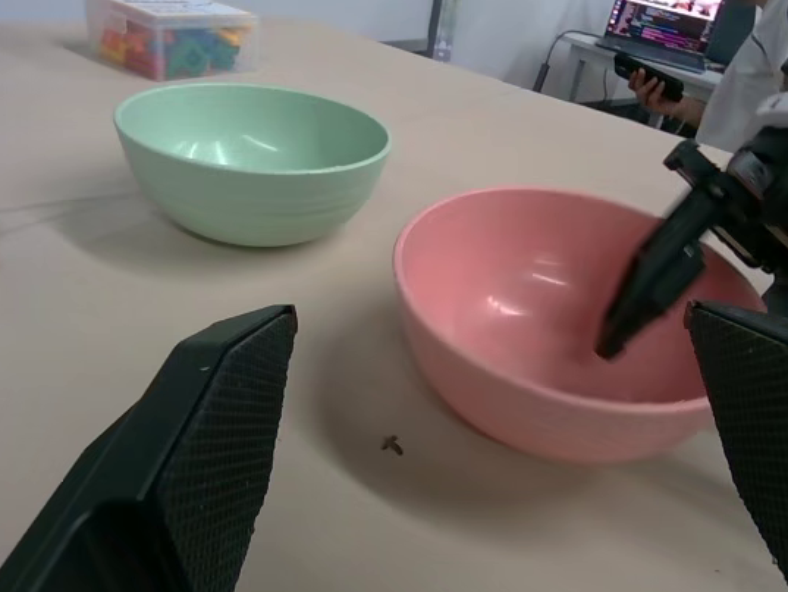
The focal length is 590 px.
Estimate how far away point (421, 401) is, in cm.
22.9
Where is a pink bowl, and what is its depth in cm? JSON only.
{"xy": [508, 273], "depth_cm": 28.5}
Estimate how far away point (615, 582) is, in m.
0.175
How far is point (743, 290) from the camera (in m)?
0.217
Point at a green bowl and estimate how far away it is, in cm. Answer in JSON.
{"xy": [235, 138], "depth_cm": 36.7}
